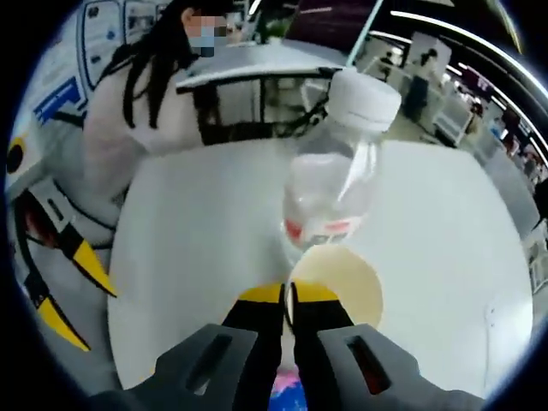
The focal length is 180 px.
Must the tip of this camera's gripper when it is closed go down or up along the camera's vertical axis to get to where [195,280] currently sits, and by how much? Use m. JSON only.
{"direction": "down", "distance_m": 0.028}

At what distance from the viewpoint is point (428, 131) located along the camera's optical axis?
218.7 centimetres

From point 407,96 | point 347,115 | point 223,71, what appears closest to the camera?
point 347,115

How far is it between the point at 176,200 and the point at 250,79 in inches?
7.57

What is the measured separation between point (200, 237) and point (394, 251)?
24.0cm

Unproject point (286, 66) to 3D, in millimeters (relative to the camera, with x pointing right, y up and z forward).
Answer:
(5, 173, 186)

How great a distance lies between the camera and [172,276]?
0.161 metres

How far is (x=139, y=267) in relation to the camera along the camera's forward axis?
0.158 meters

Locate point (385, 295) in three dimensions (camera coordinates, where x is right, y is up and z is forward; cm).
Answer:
(11.8, -10.8, 16.2)

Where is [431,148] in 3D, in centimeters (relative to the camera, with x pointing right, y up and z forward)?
(44.3, 15.7, 38.8)

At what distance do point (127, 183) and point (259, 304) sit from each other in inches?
12.47

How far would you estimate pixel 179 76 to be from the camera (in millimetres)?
178

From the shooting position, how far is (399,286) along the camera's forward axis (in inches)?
6.61

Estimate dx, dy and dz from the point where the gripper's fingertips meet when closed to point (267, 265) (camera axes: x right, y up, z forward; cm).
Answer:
(-2.7, -1.1, 5.4)

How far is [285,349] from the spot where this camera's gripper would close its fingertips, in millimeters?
84

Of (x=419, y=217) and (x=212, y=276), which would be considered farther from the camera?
(x=419, y=217)

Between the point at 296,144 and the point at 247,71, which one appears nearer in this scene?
the point at 247,71

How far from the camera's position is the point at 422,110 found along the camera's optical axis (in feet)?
7.028

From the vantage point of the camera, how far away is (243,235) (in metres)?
0.200

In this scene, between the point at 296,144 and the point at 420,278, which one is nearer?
the point at 420,278

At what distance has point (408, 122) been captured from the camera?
7.793 ft

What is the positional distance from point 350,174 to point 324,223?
31 mm

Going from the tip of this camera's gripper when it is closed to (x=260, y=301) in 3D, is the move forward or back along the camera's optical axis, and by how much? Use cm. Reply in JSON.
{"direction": "back", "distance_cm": 4.6}

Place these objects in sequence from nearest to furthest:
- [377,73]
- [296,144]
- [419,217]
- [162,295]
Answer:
[162,295] < [419,217] < [296,144] < [377,73]

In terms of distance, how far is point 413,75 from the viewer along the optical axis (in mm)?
1973

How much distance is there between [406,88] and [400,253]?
3584mm

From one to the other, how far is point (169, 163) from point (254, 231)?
204mm
